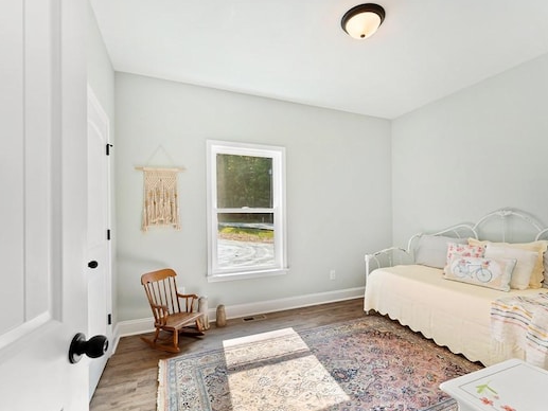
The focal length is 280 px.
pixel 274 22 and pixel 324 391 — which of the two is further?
pixel 274 22

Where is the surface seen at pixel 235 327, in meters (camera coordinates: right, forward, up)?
(-0.40, 2.98, -1.33)

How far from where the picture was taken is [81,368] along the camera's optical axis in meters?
0.69

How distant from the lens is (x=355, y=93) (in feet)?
11.3

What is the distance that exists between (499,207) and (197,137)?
3.46 meters

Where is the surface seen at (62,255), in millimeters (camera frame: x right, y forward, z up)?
(-442, 596, -107)

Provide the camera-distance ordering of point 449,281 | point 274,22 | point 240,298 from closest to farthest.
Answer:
point 274,22
point 449,281
point 240,298

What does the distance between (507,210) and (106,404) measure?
13.0 feet

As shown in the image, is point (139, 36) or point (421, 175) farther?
point (421, 175)

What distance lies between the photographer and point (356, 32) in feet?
7.09

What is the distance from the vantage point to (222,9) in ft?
6.88

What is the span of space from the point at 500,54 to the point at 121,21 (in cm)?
337

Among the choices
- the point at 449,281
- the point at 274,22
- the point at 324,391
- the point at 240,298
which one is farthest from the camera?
the point at 240,298

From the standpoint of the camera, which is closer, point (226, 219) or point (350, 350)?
point (350, 350)

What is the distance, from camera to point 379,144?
14.0ft

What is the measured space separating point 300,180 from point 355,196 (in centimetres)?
94

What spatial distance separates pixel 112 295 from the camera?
2.67m

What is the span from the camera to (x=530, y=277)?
7.83 feet

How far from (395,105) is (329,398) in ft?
11.8

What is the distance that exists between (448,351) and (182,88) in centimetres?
374

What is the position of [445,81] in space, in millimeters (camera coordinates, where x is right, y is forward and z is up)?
(1972, 3141, 1419)

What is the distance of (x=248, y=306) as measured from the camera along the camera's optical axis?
333 centimetres

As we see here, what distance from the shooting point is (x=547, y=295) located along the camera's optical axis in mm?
2028
